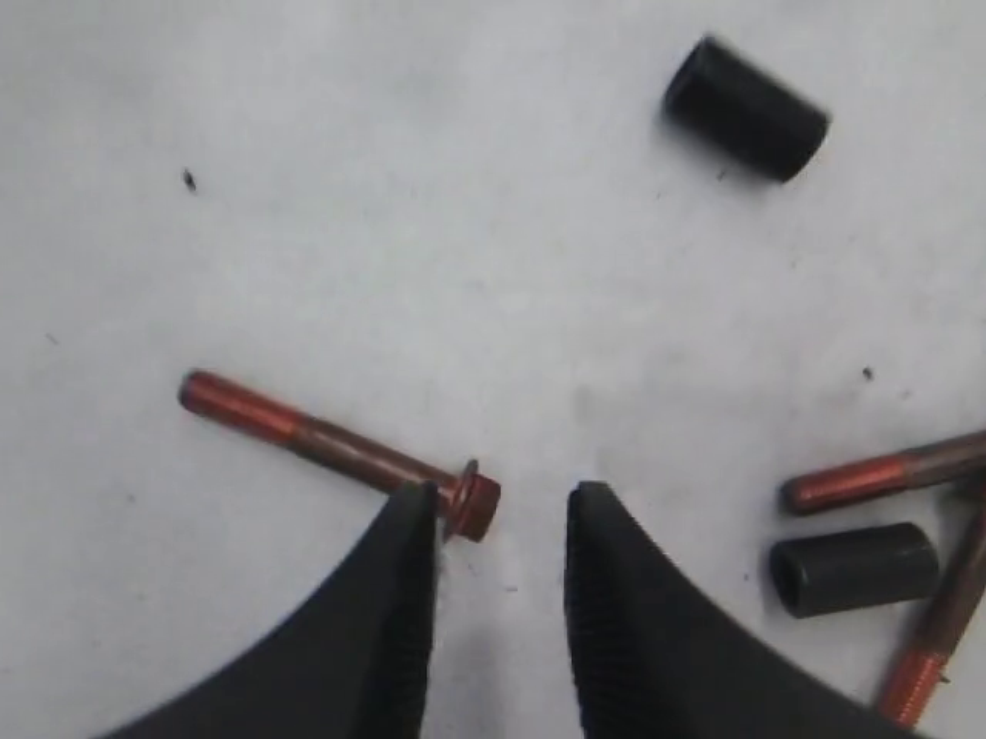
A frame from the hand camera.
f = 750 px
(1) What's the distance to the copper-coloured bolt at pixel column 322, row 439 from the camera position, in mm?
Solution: 173 mm.
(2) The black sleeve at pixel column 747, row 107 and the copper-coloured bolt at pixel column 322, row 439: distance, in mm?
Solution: 120 mm.
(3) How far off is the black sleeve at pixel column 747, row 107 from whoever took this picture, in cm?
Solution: 16.5 cm.
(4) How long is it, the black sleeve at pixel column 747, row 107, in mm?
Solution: 35 mm.
